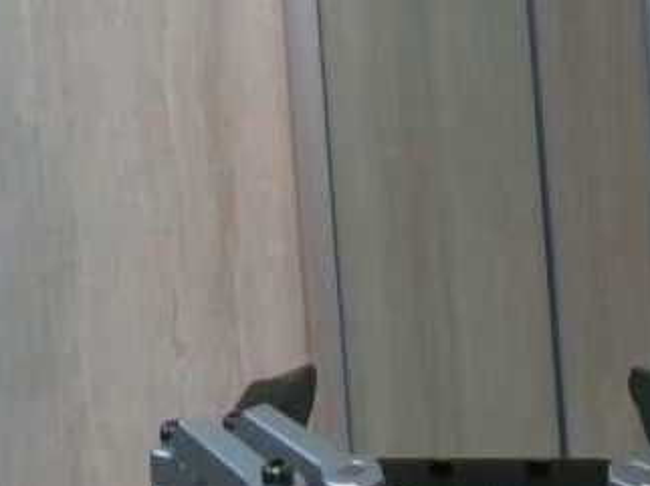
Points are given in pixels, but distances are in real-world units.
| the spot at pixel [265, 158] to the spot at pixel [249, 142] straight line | 0.9 in |
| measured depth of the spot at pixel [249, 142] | 29.9 in |
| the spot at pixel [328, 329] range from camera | 29.2 in |
